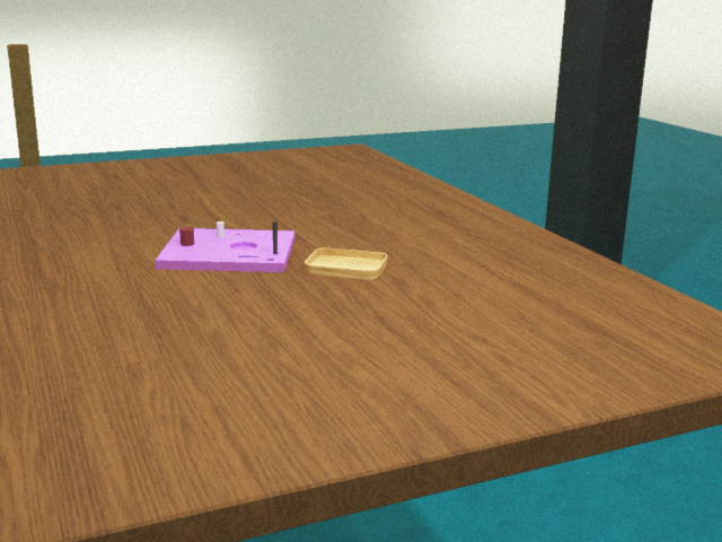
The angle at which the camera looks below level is 19°.
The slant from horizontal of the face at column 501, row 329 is 0°.
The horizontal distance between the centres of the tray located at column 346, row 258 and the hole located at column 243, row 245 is 12 centimetres.
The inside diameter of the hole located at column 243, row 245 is 3 centimetres.
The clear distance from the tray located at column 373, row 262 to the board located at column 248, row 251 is 2 centimetres.
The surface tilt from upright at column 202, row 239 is 90°.
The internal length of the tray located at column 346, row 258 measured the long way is 8 centimetres.
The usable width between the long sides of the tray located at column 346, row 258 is 6 centimetres.
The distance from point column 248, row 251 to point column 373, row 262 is 14 centimetres.
